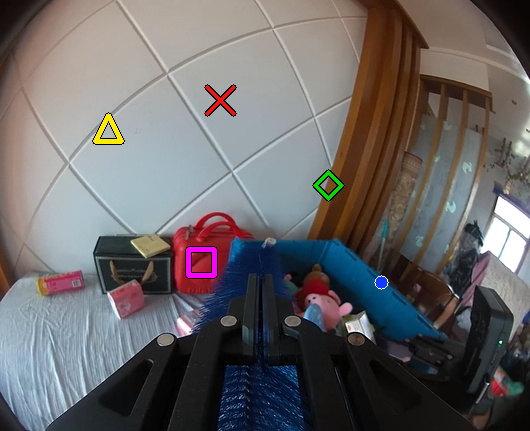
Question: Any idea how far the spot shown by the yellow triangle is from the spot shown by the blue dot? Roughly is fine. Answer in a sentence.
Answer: The Euclidean distance from the spot shown by the yellow triangle to the spot shown by the blue dot measures 98 cm.

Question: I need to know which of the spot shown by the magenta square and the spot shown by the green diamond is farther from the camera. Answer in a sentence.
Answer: Seen from the camera, of the spot shown by the magenta square and the spot shown by the green diamond the further one is the spot shown by the green diamond.

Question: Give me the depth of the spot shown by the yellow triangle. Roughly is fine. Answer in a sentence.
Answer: From the viewpoint of this photo, the spot shown by the yellow triangle is 45 cm away.

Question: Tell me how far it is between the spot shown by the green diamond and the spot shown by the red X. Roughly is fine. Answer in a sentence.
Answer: The estimated distance from the spot shown by the red X to the spot shown by the green diamond is 59 cm.

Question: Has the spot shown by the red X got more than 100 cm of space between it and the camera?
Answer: no

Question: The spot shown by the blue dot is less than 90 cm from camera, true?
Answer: yes

